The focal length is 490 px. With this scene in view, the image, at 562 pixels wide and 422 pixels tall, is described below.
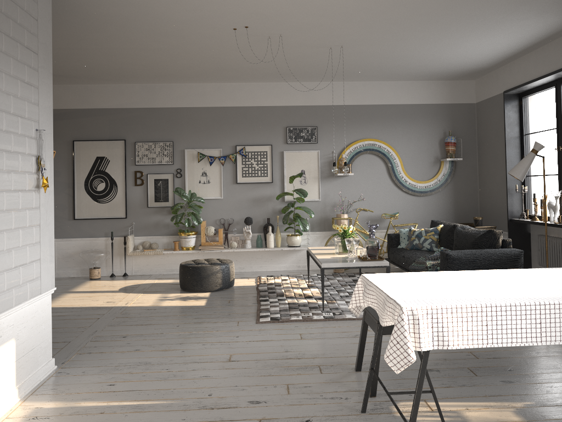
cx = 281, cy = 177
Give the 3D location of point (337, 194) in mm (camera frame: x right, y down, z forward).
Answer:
(903, 273, 7795)

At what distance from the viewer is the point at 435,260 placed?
18.4ft

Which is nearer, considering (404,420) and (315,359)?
(404,420)

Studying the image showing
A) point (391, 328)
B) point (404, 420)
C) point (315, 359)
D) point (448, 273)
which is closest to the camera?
point (404, 420)

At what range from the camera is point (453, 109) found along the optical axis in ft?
26.0

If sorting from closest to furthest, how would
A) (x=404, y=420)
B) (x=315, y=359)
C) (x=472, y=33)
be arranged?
(x=404, y=420), (x=315, y=359), (x=472, y=33)

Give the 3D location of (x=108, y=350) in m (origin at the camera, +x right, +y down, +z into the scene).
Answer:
(-1.42, 1.41, 3.98)

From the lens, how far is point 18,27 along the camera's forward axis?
3140mm

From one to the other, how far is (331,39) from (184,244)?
3762 mm

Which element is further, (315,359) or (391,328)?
(315,359)

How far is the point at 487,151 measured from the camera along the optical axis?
757 centimetres

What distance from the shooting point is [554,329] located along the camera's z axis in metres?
2.07

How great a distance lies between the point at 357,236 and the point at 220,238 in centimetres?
212

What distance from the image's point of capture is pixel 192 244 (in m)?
7.39

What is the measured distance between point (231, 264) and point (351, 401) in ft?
11.9

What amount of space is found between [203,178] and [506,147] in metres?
4.53

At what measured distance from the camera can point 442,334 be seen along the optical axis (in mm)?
2045

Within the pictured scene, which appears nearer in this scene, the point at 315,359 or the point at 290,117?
the point at 315,359

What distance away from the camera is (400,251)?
6.80 metres

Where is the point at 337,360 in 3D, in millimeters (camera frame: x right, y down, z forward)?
(425, 1368, 3634)

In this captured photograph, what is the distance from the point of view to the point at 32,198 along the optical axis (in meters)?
3.28

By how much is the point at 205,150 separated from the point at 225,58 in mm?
1842

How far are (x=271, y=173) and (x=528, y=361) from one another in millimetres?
4834
